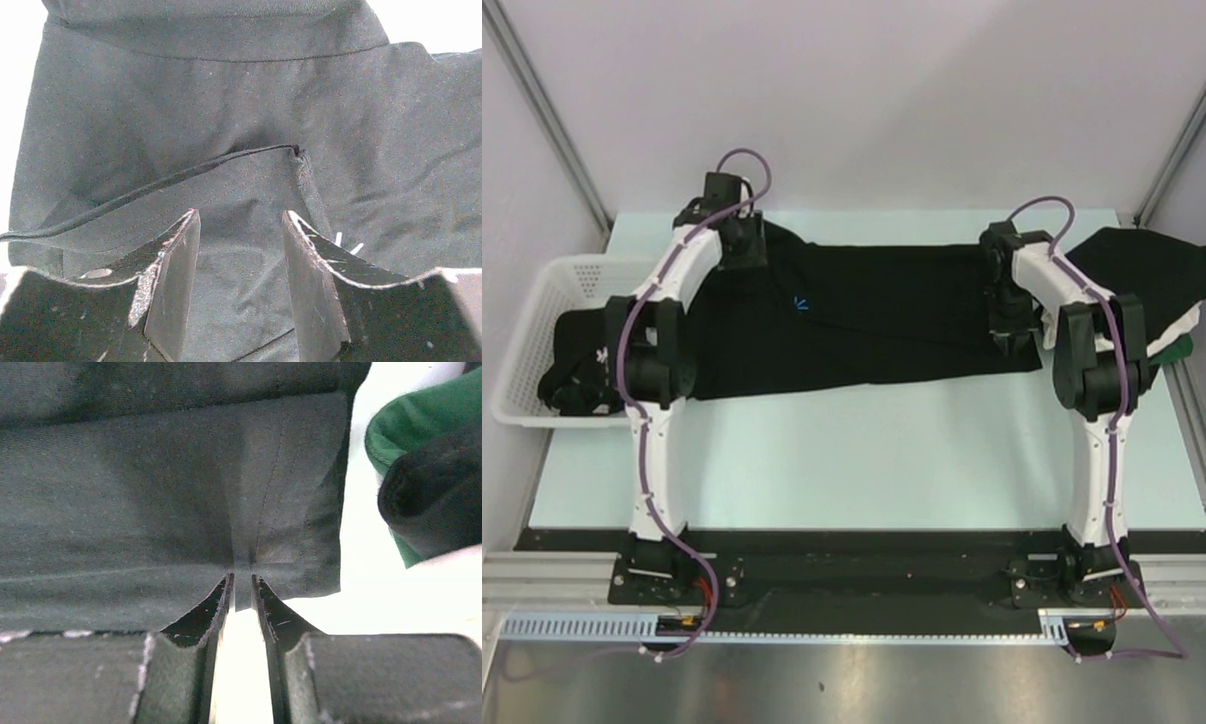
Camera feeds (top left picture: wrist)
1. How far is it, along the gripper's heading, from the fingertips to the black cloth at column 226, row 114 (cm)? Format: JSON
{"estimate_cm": 7.0}
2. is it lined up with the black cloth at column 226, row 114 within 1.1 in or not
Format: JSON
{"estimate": true}
